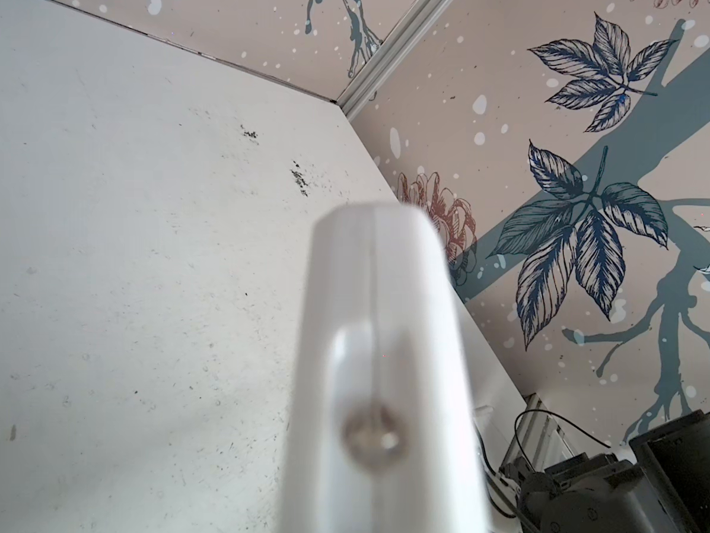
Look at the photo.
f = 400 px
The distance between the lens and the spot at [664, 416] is 65.8 centimeters.
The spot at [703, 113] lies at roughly 57.2 centimeters from the camera.
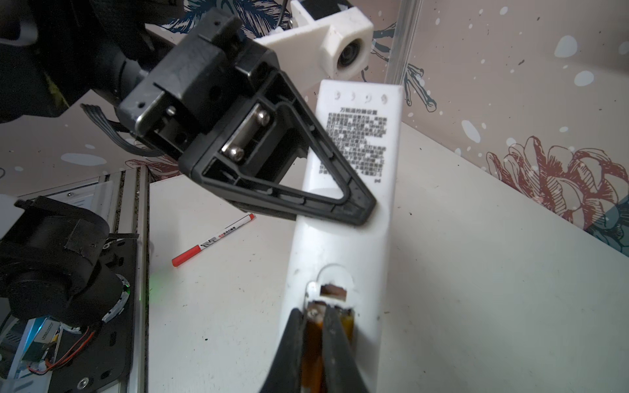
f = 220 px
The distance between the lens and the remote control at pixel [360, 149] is 11.7 centimeters.
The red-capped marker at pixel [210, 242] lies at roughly 37.1 centimeters from the camera.
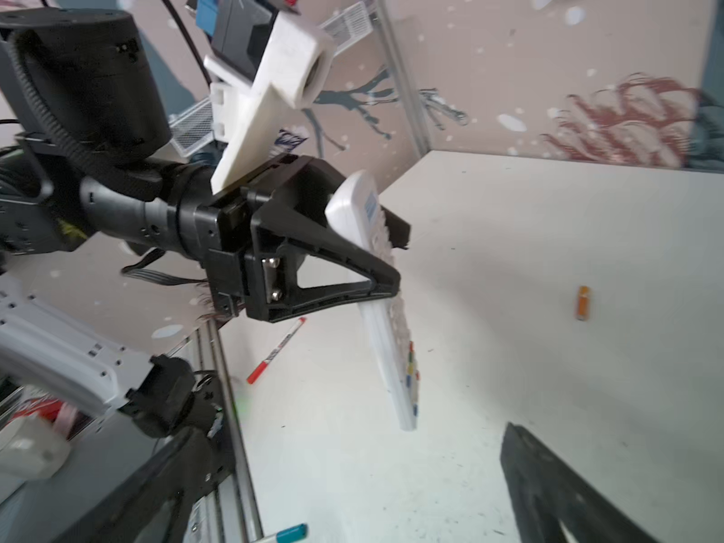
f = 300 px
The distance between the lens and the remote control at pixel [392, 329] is 19.8 centimeters.
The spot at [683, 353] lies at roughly 29.8 centimeters from the camera.
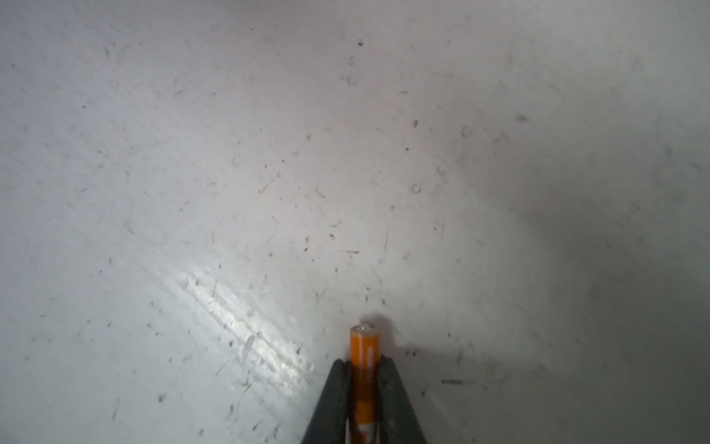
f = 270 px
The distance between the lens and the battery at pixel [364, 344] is 9.0 centimeters.
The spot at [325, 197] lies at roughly 10.5 centimeters from the camera.
